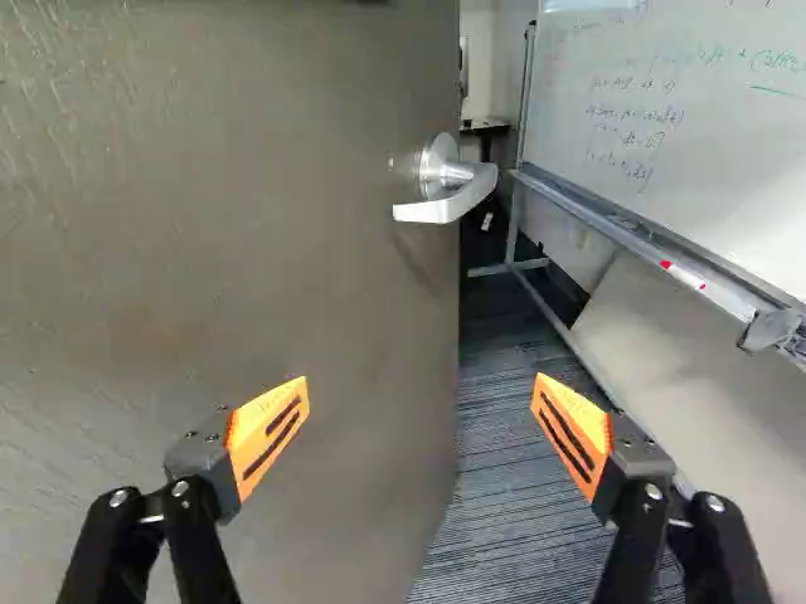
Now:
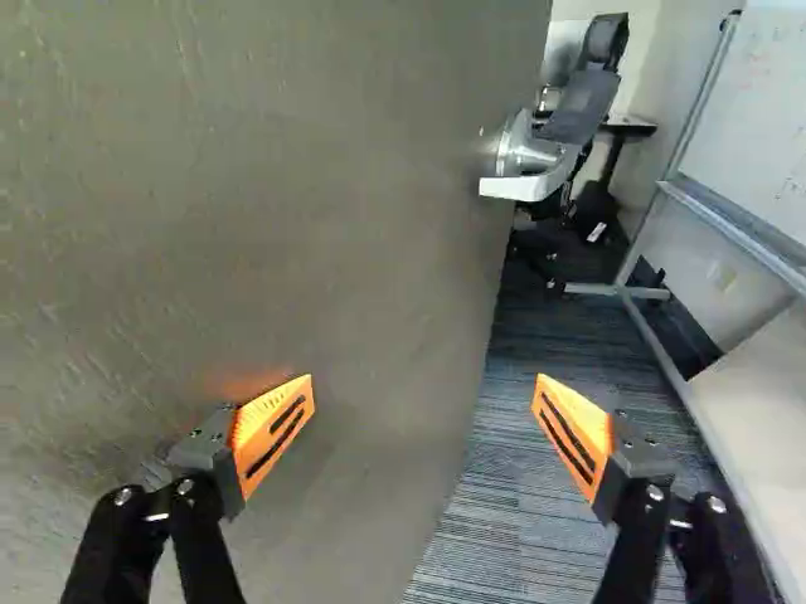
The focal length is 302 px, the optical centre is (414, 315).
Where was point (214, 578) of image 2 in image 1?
on the gripper
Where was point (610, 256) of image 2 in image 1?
[499, 239]
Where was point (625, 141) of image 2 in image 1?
[491, 141]
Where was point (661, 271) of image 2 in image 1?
[540, 243]
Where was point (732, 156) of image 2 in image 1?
[552, 141]
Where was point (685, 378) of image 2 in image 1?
[568, 327]
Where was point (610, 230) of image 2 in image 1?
[496, 218]
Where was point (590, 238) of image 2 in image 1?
[483, 227]
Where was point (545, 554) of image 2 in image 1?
[482, 503]
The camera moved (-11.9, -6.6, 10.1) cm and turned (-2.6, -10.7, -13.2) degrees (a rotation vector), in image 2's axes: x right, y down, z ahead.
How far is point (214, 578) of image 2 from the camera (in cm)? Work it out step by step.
Same point in image 1: it moves with the camera, so can't triangulate
Depth by eye ≈ 7.9 cm
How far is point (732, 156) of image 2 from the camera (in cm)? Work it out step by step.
Same point in image 1: (552, 141)
Lens distortion: too large to triangulate
Depth by eye ≈ 97.8 cm
